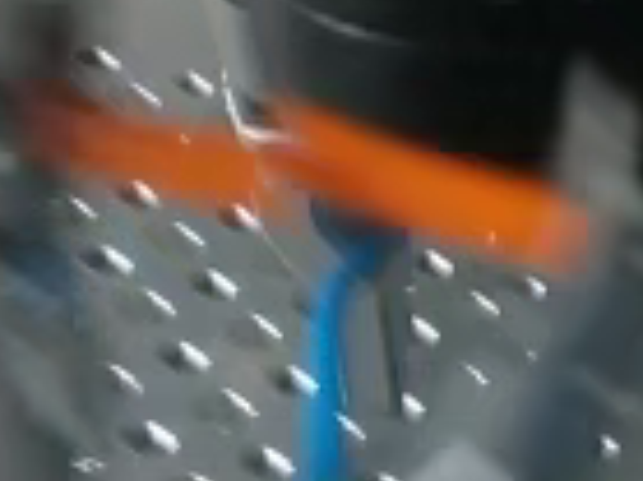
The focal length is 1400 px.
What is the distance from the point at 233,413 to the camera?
255 mm

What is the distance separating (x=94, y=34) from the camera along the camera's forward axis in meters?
0.329

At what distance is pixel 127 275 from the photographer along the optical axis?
0.275 meters

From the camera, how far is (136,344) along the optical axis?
26.2 cm

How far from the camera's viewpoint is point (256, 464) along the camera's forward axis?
9.80 inches

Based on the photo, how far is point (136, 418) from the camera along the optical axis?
25.0 cm

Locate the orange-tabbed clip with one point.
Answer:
[178, 159]

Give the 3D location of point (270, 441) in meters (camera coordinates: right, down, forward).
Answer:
(-0.009, 0.035, 0.249)

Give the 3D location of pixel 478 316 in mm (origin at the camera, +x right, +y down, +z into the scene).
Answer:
(31, 15, 279)

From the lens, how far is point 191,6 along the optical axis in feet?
1.123

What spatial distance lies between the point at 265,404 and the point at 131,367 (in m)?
0.025

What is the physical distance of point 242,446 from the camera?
0.812 feet
